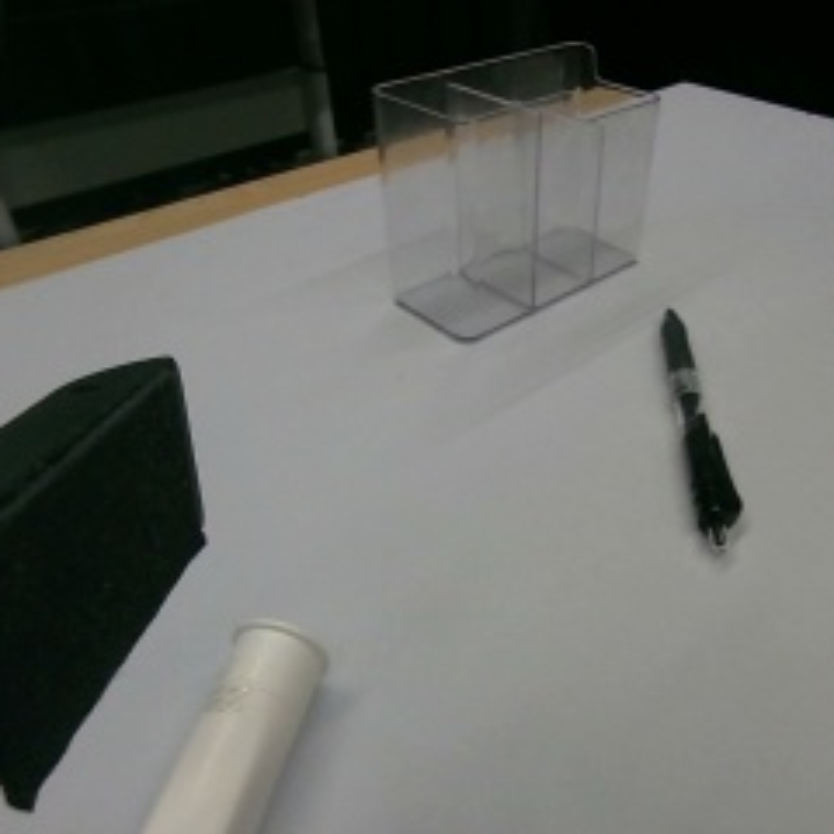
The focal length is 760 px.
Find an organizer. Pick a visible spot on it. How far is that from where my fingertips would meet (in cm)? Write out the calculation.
Where the fingertips would meet: at (574, 430), depth ≈ 11.2 cm
Organizer: at (516, 137), depth ≈ 30.4 cm
Forward = object depth - fingertip depth = 30.4 - 11.2 = 19.2 cm
Right of the fingertips ≈ -0.6 cm
Down from the fingertips ≈ -11.5 cm
Distance = √(forward² + right² + down²) = √(19.2² + (-0.6)² + (-11.5)²) = 22.4 cm
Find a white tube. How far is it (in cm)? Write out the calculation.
Position in the image: (217, 790)
Edges: (199, 719), (284, 759)
Size in pixels = √((284 - 199)² + (759 - 719)²) = 94 px
True size ≈ 2.2 cm
Depth = focal length · true size / size in pixels = 760 · 2.2 / 94 = 17.8 cm
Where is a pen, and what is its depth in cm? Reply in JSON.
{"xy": [714, 495], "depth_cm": 25.6}
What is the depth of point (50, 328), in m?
0.368
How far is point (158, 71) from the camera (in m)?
1.950
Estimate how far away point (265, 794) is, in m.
0.175
